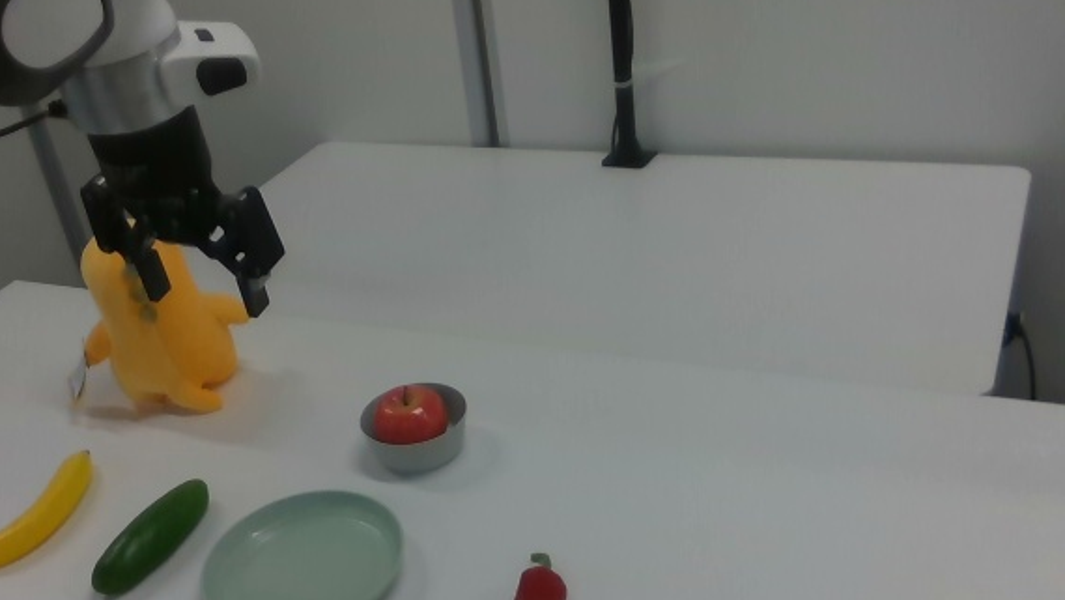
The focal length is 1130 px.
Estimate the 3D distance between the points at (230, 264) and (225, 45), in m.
0.156
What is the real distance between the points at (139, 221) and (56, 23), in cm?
20.2
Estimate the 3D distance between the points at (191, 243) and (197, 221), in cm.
2.5
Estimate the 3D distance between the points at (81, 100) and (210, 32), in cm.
10.1
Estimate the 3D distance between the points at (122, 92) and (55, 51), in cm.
8.1
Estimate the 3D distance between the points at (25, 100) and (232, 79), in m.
0.148
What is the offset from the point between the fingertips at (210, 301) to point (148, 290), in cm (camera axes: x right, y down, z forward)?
-4.9, -0.9, 0.2
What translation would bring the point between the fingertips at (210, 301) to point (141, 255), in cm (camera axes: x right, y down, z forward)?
-4.6, -3.3, -2.6
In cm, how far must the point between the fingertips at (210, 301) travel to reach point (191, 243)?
6.7
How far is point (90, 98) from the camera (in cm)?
72.2
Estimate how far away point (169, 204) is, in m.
0.809
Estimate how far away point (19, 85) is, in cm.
63.5
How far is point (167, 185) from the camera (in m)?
0.774
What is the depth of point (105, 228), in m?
0.853
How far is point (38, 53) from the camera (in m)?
0.633
